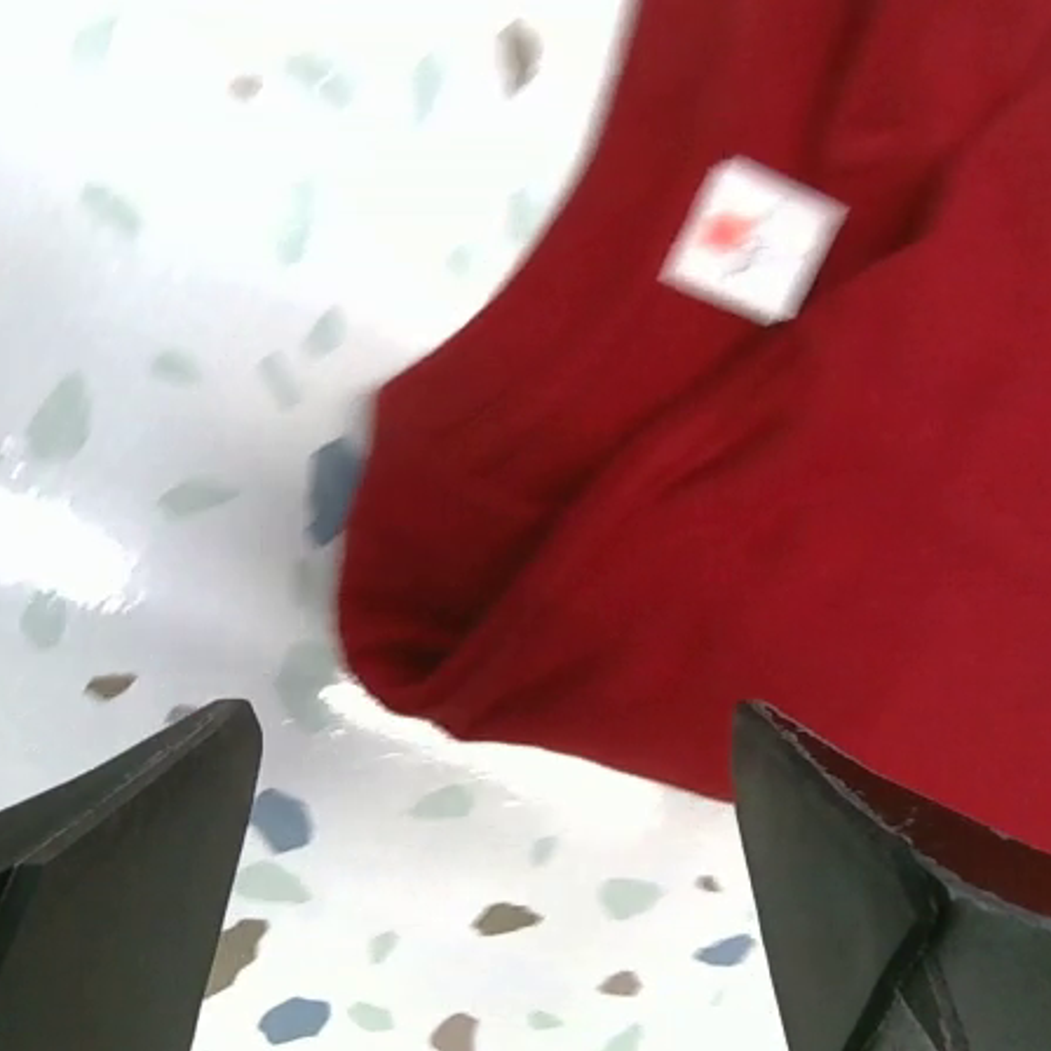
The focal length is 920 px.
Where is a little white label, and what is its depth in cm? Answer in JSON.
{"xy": [751, 245], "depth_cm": 19.1}
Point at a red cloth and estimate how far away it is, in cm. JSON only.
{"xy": [951, 514], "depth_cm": 21.7}
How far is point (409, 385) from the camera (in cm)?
18.2
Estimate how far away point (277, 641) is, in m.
0.189
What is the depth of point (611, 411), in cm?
19.2
